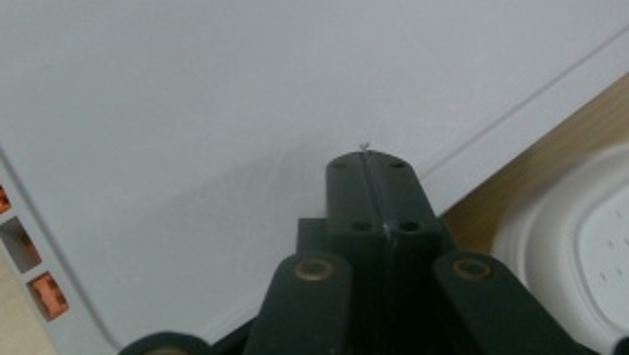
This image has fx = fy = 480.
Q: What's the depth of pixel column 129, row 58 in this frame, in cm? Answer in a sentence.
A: The depth of pixel column 129, row 58 is 12.9 centimeters.
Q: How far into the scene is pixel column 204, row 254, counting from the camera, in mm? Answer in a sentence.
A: Looking through the camera, pixel column 204, row 254 is about 117 millimeters away.
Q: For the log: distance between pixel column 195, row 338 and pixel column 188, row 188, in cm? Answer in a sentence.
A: The actual distance between pixel column 195, row 338 and pixel column 188, row 188 is close to 6.5 centimeters.
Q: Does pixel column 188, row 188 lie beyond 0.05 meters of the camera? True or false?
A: true
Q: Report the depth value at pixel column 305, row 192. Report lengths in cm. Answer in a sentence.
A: The camera is separated from pixel column 305, row 192 by 12.4 centimeters.
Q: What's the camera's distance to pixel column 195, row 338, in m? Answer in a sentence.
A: The distance between the lens and pixel column 195, row 338 is 0.062 meters.
